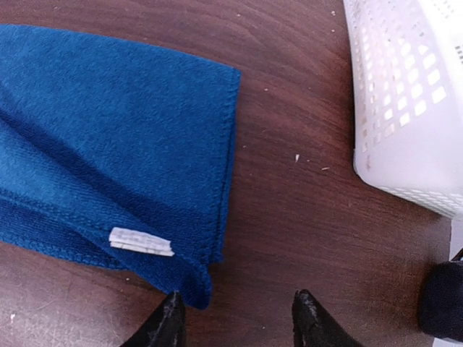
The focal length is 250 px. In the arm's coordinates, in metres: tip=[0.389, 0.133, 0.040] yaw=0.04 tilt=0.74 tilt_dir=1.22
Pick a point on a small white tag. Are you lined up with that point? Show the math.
Small white tag: at (126, 238)
Where the gripper would land, going straight down: (220, 289)
Error right in the picture: about -0.046 m
Error up in the picture: about 0.027 m
Picture right, in the arm's axes = (cos(yaw), sin(yaw)) = (cos(0.04), sin(0.04)) = (0.999, 0.040)
Picture up, in the arm's axes = (-sin(yaw), cos(yaw)) = (-0.040, 0.999)
Move = error right * picture right + error up * picture up = -0.046 * (0.999, 0.040) + 0.027 * (-0.040, 0.999) = (-0.047, 0.025) m
Target = tip + move = (0.389, 0.133) + (-0.047, 0.025) = (0.342, 0.158) m
Distance to move = sqrt((-0.047)^2 + 0.025^2) = 0.053 m
Lined up (within 0.02 m)? 0.053 >= 0.02, so no
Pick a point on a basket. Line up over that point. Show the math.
Basket: at (407, 41)
Where the gripper would land, going straight down: (220, 289)
Error right in the picture: about 0.089 m
Error up in the picture: about 0.127 m
Picture right, in the arm's axes = (cos(yaw), sin(yaw)) = (cos(0.04), sin(0.04)) = (0.999, 0.040)
Picture up, in the arm's axes = (-sin(yaw), cos(yaw)) = (-0.040, 0.999)
Move = error right * picture right + error up * picture up = 0.089 * (0.999, 0.040) + 0.127 * (-0.040, 0.999) = (0.084, 0.130) m
Target = tip + move = (0.389, 0.133) + (0.084, 0.130) = (0.473, 0.263) m
Distance to move = sqrt(0.084^2 + 0.130^2) = 0.155 m
Lined up already (within 0.02 m)? 0.155 >= 0.02, so no
